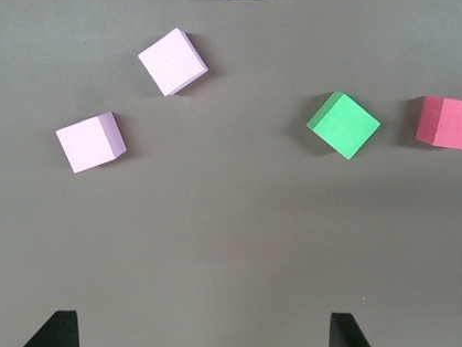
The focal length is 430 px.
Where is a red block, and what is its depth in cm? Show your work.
Pixel: (453, 124)
Edge pixels: (450, 148), (456, 100)
Apparent span = √((456 − 450)² + (148 − 100)²) = 48 px
True span ≈ 6.0 cm
Depth = focal length × true span / apparent span = 430 × 6.0 / 48 = 53.8 cm
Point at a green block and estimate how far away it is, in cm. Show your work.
Pixel: (342, 125)
Edge pixels: (327, 143), (359, 105)
Apparent span = √((359 − 327)² + (143 − 105)²) = 50 px
True span ≈ 6.1 cm
Depth = focal length × true span / apparent span = 430 × 6.1 / 50 = 52.5 cm
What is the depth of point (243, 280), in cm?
66.1
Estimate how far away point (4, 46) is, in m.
0.59
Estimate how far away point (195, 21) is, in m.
0.57
